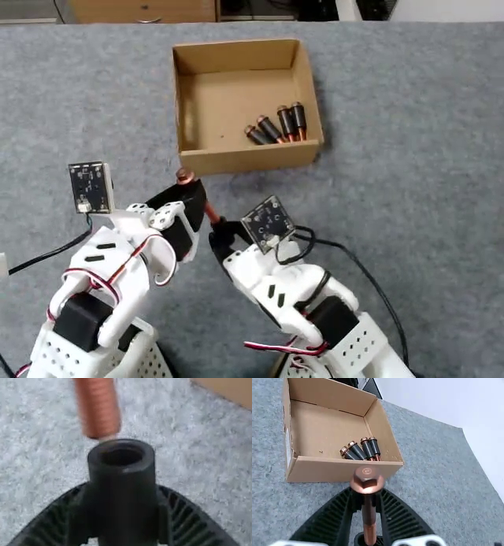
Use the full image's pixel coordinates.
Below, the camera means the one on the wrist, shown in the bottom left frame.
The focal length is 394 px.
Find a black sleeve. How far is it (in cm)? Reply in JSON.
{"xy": [123, 507], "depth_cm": 11.4}
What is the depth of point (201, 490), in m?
0.205
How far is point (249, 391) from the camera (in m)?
0.217
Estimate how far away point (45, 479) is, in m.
0.216
